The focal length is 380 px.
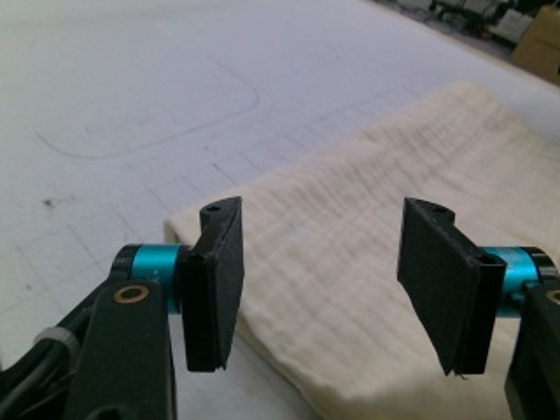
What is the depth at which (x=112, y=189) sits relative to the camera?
7.26 inches

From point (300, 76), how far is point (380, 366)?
0.794ft

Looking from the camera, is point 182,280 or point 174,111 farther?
point 174,111

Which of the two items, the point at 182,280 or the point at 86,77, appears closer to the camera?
the point at 182,280

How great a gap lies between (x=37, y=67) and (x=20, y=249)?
0.15m

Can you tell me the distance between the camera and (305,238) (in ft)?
0.61

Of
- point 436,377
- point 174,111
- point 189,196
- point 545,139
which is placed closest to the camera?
point 436,377

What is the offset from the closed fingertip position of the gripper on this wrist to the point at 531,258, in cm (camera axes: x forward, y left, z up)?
(-3.7, -4.0, -0.2)

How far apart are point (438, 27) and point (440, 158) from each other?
321.1 centimetres

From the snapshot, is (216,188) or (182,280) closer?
(182,280)

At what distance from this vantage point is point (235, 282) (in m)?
0.09

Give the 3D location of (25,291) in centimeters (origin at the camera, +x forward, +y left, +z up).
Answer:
(14.0, 9.4, -3.0)

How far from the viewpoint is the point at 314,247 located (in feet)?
0.60

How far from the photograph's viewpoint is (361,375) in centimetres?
14.2

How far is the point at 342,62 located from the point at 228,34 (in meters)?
0.11

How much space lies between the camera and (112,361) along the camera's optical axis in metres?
0.05

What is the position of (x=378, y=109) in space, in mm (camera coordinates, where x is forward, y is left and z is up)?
(302, -79, 80)

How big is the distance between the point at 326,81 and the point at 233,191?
0.553 feet

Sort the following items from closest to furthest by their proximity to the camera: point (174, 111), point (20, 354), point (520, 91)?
point (20, 354) → point (174, 111) → point (520, 91)

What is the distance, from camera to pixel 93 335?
5.9 cm

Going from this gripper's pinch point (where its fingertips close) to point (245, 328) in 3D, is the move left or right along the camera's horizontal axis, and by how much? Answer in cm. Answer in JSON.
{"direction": "left", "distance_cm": 2.4}

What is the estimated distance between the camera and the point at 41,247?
0.15m

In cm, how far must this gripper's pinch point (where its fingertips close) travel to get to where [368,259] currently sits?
8.0

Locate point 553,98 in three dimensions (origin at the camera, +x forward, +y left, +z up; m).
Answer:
(0.412, -0.303, 0.123)

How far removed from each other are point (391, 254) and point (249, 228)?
0.237 feet

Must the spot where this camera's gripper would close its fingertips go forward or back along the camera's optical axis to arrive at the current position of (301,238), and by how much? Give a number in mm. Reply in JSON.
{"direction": "forward", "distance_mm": 73}

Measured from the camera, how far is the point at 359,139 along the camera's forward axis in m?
0.26
